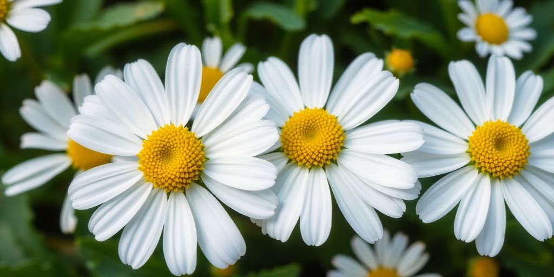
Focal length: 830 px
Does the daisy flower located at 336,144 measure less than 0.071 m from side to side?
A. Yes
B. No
A. Yes
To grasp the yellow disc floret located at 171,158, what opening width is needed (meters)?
0.015 m
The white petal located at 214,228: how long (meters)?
0.019 m
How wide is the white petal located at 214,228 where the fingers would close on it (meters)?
0.008 m
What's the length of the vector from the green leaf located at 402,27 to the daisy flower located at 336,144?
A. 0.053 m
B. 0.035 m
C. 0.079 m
A. 0.053 m
